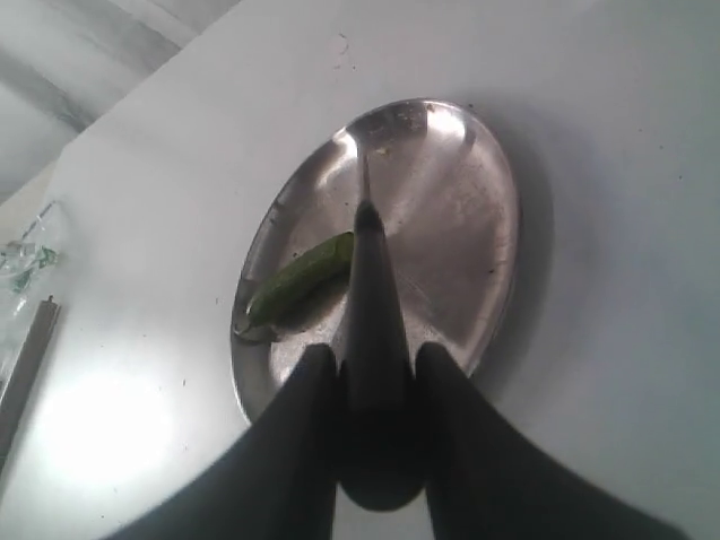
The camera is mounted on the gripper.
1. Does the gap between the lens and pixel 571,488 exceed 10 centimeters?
No.
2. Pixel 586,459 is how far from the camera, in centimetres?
Around 25.1 centimeters.
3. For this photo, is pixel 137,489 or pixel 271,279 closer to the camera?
Pixel 271,279.
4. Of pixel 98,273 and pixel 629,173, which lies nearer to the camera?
Pixel 629,173.
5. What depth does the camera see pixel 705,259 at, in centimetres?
Around 24.5 centimeters.
